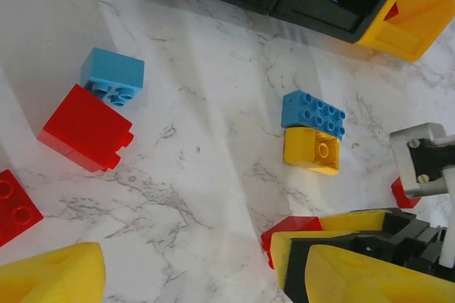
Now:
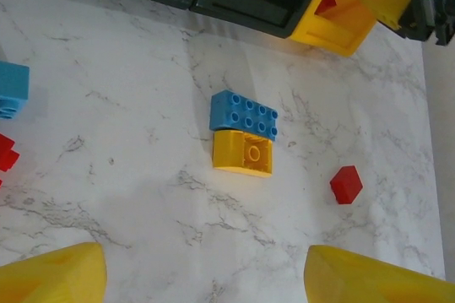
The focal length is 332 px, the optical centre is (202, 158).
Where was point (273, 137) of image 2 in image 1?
[340, 137]
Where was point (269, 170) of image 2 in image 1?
[337, 167]
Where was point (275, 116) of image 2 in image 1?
[343, 116]
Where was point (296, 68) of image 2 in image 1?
[360, 73]
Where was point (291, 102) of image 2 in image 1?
[355, 105]
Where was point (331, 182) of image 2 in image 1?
[392, 186]
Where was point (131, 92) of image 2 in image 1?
[215, 88]
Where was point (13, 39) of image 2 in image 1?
[124, 38]
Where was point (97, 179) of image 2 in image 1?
[186, 164]
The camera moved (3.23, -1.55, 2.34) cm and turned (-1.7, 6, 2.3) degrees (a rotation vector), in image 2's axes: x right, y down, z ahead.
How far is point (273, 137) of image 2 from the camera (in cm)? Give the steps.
In image 1: (340, 137)
Lens distortion: small
Corrected for the turn = (340, 137) rotated by (1.7, -6, -2.3) degrees = (300, 123)
Parallax in x = 300 - 273 = 27 px
Pixels from centre = 300 - 202 = 98 px
Depth = (focal length * move right - pixels from centre * move ahead) / parallax = (332 * 3.23 - 98 * 2.34) / 27 = (1072.36 - 229.32) / 27 = 843.04 / 27 = 31.2 cm
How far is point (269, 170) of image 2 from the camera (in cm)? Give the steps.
In image 1: (337, 167)
Lens distortion: small
Corrected for the turn = (337, 167) rotated by (1.7, -6, -2.3) degrees = (298, 152)
Parallax in x = 298 - 269 = 29 px
Pixels from centre = 298 - 202 = 96 px
Depth = (focal length * move right - pixels from centre * move ahead) / parallax = (332 * 3.23 - 96 * 2.34) / 29 = (1072.36 - 224.64) / 29 = 847.72 / 29 = 29.2 cm
